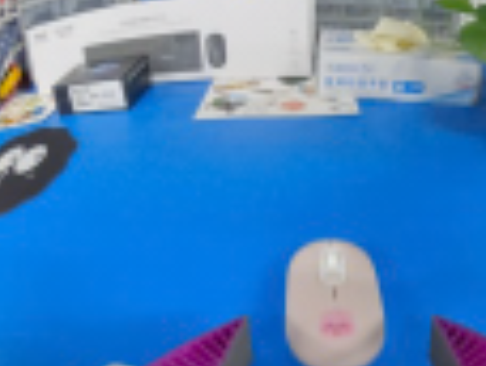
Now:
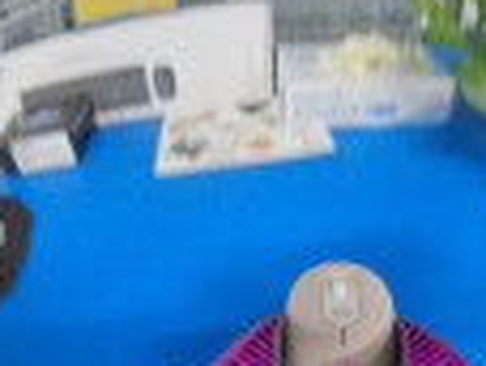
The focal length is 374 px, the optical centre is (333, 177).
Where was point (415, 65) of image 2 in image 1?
[443, 50]
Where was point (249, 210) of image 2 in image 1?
[268, 151]
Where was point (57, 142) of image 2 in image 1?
[111, 88]
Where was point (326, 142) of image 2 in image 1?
[353, 109]
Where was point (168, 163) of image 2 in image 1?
[206, 114]
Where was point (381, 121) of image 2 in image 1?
[408, 97]
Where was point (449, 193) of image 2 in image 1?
[461, 160]
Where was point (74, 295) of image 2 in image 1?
[95, 199]
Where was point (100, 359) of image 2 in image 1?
[99, 247]
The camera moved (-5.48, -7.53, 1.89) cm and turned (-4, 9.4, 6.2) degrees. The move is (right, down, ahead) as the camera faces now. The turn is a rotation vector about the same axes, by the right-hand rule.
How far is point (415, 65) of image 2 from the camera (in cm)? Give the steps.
Same point in image 1: (443, 50)
Lens distortion: too large to triangulate
Depth by eye ≈ 47.9 cm
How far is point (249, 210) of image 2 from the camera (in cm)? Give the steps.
Same point in image 1: (268, 151)
Lens distortion: small
Without the rotation = (268, 151) rotated by (4, -9.4, -6.2) degrees = (198, 134)
Shift in y = 134 − 210 = -76 px
Pixels from centre = 134 − 177 = -43 px
Depth = (focal length × move down − pixels from centre × move ahead) / shift = (374 × (-7.53) − (-43) × 1.89) / (-76) = (-2816.22 − (-81.27)) / (-76) = -2734.95 / (-76) = 36.0 cm
